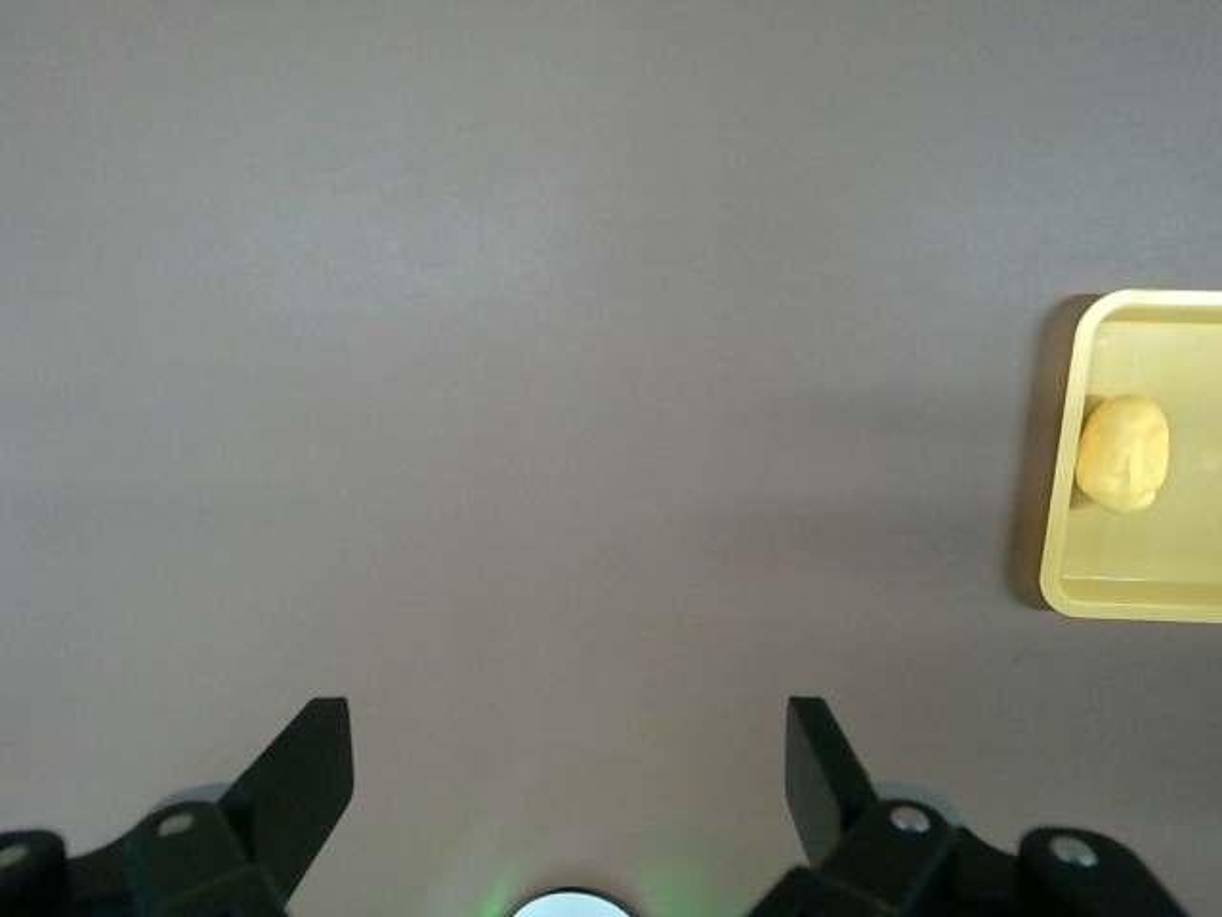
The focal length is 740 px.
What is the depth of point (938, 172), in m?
0.561
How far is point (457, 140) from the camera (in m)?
0.579
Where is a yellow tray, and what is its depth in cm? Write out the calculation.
Position in the image: (1148, 564)
Endpoints: (1131, 291), (1131, 618)
Size in pixels = 618 - 291 = 327 px
Physical size: about 26.2 cm
Depth = focal length * physical size / size in pixels = 740 * 26.2 / 327 = 59.3 cm
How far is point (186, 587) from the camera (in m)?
0.672
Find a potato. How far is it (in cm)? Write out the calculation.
Position in the image: (1127, 434)
Endpoints: (1116, 511), (1131, 393)
Size in pixels = sqrt((1131 - 1116)^2 + (511 - 393)^2) = 119 px
Physical size: about 9.0 cm
Depth = focal length * physical size / size in pixels = 740 * 9.0 / 119 = 56.0 cm
